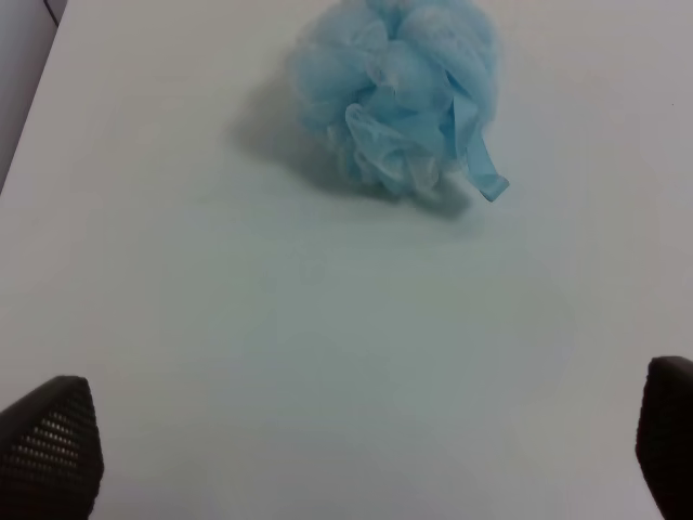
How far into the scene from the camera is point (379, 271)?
1.371ft

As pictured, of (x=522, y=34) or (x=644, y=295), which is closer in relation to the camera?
(x=644, y=295)

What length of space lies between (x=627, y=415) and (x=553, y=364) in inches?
1.78

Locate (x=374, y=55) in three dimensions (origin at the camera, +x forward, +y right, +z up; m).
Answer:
(0.396, 0.015, 0.123)

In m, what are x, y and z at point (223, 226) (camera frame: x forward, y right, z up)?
(0.446, -0.085, 0.023)

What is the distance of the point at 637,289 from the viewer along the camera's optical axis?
1.304ft

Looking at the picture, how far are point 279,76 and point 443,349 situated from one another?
26.2cm

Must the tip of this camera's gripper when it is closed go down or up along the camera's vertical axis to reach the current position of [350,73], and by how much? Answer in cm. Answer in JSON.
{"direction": "up", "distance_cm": 14.3}

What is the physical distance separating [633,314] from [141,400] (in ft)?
0.952

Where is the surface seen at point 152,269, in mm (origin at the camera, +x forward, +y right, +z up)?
(432, -129, -5)

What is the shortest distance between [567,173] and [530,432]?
0.183 m

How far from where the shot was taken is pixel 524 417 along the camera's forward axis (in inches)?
14.21

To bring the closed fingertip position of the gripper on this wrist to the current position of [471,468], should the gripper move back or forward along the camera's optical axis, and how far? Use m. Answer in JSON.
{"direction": "forward", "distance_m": 0.228}

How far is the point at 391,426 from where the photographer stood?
0.364 meters

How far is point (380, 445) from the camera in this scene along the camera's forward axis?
359 millimetres

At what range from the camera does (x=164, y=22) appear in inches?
22.33

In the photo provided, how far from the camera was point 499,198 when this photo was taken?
0.441 metres

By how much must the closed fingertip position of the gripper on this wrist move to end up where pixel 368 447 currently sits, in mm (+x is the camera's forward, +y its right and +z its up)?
(238, 7, -73)

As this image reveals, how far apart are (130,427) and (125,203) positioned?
0.538 ft

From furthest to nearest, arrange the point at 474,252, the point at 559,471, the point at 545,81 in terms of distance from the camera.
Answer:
the point at 545,81 → the point at 474,252 → the point at 559,471

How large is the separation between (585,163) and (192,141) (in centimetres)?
28.0

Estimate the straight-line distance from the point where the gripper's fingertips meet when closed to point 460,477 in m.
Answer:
0.248

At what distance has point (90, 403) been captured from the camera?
11.7 centimetres

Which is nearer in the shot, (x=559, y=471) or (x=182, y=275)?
(x=559, y=471)

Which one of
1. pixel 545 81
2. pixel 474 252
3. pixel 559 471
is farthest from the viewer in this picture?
pixel 545 81

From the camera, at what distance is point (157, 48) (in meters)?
0.549

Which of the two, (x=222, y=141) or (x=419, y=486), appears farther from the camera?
(x=222, y=141)
